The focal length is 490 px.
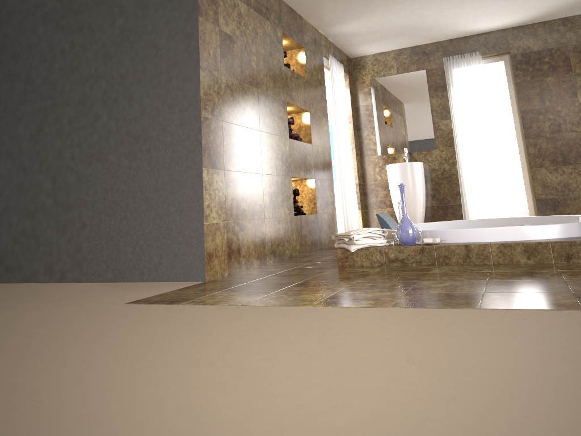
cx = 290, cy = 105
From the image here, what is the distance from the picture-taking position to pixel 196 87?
133 inches

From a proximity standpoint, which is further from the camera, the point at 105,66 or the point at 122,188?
the point at 105,66

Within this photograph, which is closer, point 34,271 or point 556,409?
point 556,409

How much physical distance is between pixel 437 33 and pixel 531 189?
2223 mm

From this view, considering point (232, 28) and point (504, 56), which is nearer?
point (232, 28)

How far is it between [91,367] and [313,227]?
358 centimetres

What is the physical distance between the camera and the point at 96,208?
356cm

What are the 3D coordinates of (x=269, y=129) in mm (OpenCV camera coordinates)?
(-185, 213, 4253)

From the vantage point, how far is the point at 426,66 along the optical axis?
658cm

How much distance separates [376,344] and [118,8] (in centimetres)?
321

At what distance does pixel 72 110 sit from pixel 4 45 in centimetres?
110

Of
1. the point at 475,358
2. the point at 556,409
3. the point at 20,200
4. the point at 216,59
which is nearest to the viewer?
the point at 556,409

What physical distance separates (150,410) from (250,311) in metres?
1.02

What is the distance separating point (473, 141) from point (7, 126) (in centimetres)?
512

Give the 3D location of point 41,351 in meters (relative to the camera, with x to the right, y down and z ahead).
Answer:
(-0.81, 0.81, 1.60)

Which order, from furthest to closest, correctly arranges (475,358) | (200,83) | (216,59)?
(216,59) > (200,83) > (475,358)

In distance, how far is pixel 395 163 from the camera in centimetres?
610

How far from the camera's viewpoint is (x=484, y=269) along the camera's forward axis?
9.12 feet

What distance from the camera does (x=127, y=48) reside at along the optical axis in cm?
370

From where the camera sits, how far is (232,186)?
356 centimetres

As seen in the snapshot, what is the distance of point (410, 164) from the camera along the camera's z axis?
604 cm

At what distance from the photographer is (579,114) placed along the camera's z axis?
5.75m

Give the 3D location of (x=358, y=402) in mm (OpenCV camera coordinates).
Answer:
(140, 611, 1009)
